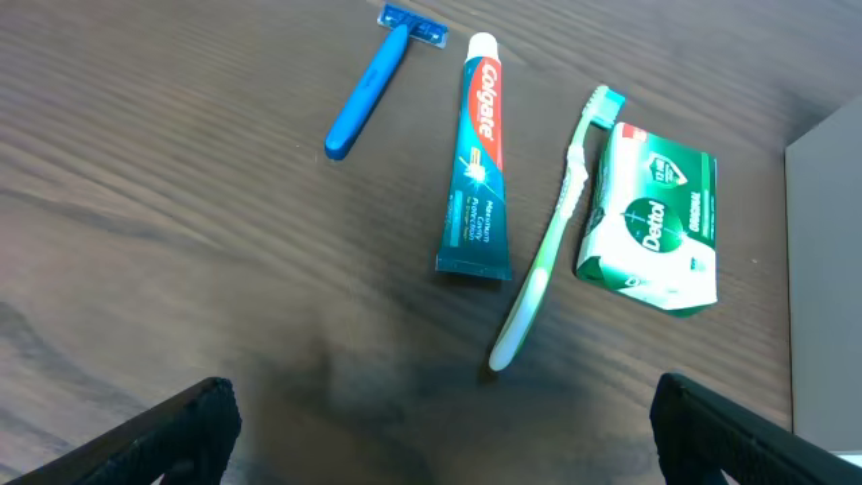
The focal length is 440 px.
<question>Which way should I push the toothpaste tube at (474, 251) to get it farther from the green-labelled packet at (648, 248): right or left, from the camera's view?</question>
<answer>left</answer>
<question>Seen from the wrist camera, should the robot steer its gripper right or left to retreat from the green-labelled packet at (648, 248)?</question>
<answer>left</answer>
